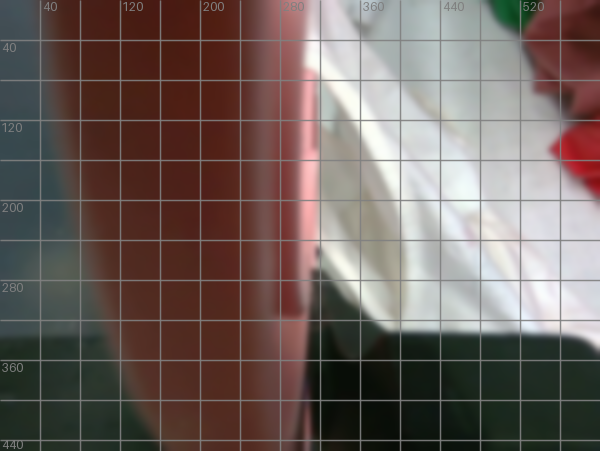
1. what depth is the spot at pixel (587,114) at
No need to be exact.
About 36 centimetres.
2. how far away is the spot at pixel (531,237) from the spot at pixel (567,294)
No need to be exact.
Roughly 6 centimetres in a straight line.
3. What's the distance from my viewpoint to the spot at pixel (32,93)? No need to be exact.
About 45 centimetres.
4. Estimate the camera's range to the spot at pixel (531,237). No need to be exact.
I'd estimate 36 centimetres.
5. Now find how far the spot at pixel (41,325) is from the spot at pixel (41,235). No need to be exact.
approx 10 centimetres
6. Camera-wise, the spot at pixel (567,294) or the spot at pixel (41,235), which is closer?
It's the spot at pixel (567,294).
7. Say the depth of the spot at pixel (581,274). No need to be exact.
About 35 centimetres from the camera.
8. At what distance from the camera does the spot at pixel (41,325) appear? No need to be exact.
Depth: 40 centimetres.
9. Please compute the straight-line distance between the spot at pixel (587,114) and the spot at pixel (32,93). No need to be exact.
Straight line: 62 centimetres.
